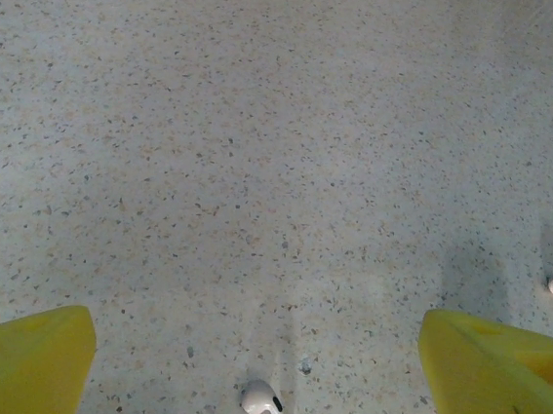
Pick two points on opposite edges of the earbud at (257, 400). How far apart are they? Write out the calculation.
Real span ≈ 1.9 cm
Endpoints: (241, 400), (279, 400)
Span in pixels = 279 - 241 = 38 px
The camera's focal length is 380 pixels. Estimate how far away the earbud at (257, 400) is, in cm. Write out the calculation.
Distance = focal length × real span / span in pixels = 380 × 1.9 / 38 = 19.0 cm
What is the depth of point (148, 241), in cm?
22.3
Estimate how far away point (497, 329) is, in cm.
7.6
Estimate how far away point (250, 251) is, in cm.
23.5
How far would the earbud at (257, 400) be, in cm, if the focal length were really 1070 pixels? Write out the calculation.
Distance = focal length × real span / span in pixels = 1070 × 1.9 / 38 = 53.5 cm
